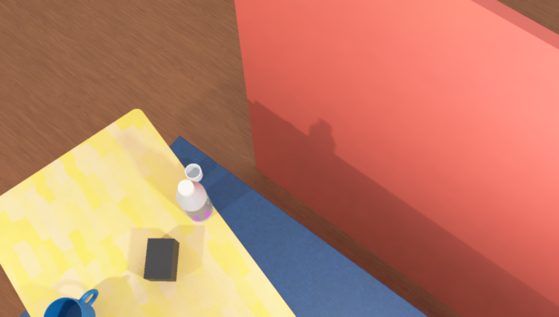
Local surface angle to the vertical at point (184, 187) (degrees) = 90°
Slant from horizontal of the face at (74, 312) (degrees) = 0°
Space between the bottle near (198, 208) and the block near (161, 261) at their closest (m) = 0.057 metres
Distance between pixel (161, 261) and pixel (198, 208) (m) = 0.142 metres
